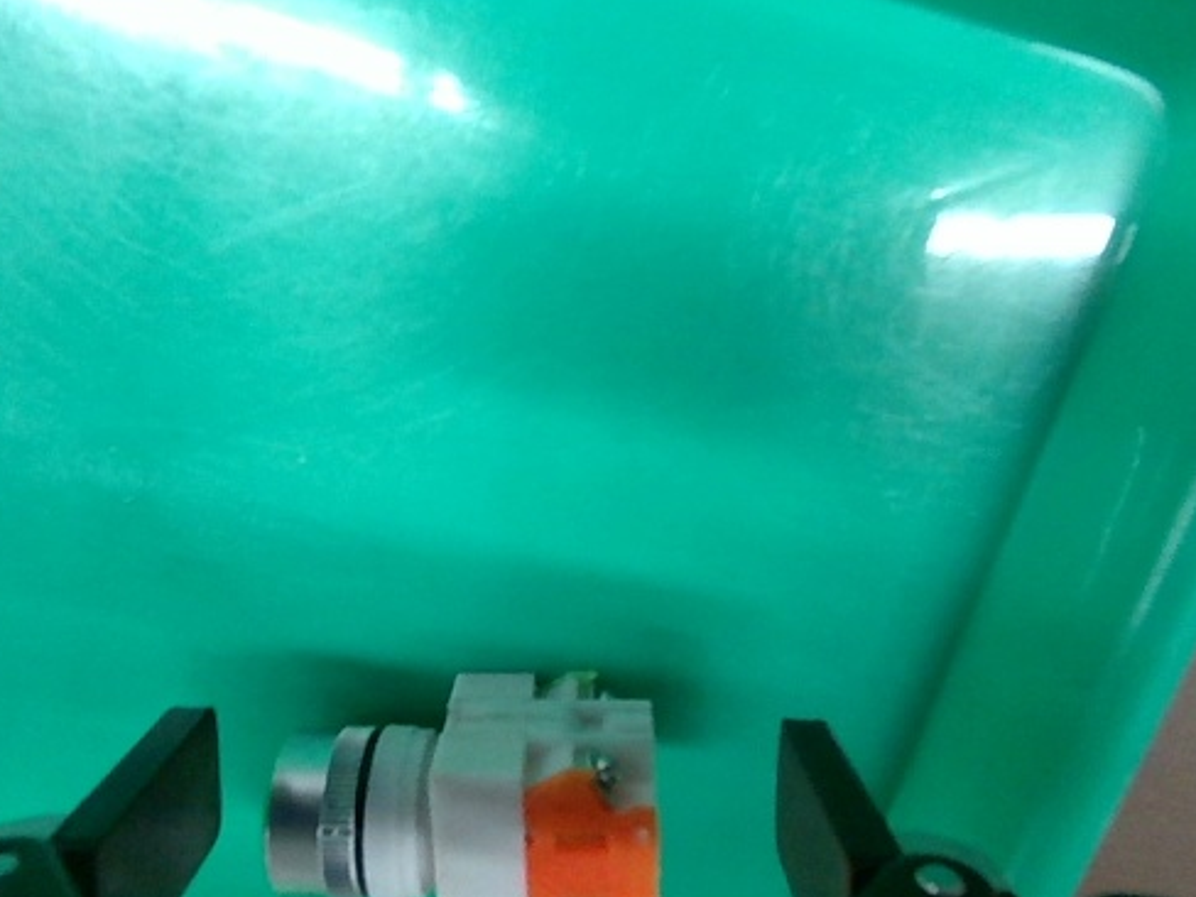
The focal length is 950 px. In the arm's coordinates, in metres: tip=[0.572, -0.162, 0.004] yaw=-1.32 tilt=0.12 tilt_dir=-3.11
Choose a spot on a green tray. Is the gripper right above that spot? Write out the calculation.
Green tray: pixel (738, 268)
Spot straight below the gripper: (499, 774)
Offset right in the picture ≈ 0.041 m
Offset up in the picture ≈ 0.086 m
Picture right, in the arm's axes = (cos(yaw), sin(yaw)) = (cos(-1.32), sin(-1.32)) = (0.248, -0.969)
Picture up, in the arm's axes = (-sin(yaw), cos(yaw)) = (0.969, 0.248)
Move = offset right × picture right + offset up × picture up = 0.041 × (0.248, -0.969) + 0.086 × (0.969, 0.248) = (0.094, -0.018) m
Target = tip + move = (0.572, -0.162) + (0.094, -0.018) = (0.666, -0.180) m
Distance to move = √(0.094² + (-0.018)²) = 0.096 m
Lined up (within 0.02 m)? 0.096 ≥ 0.02, so no
